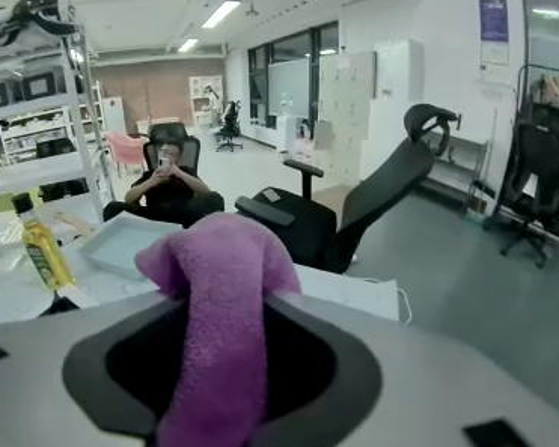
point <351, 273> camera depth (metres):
1.64
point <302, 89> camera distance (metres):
4.09
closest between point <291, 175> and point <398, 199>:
point <398, 199>
